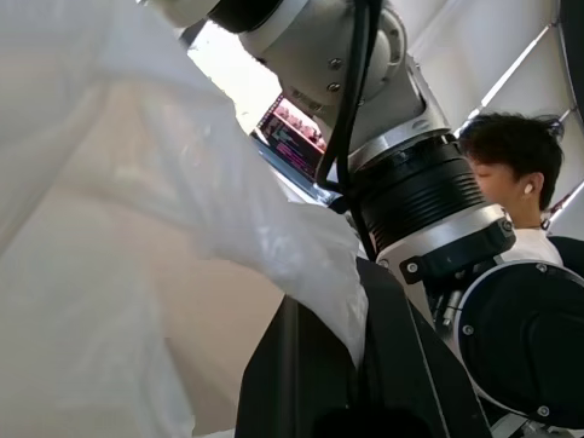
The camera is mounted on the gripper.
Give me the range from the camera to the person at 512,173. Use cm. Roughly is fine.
93cm.
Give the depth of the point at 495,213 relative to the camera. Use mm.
217mm.
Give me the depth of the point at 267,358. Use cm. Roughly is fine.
7cm.
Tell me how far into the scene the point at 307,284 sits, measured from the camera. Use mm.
69mm.
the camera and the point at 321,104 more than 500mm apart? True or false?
False.
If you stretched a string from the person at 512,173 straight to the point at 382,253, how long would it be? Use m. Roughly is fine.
0.81m.
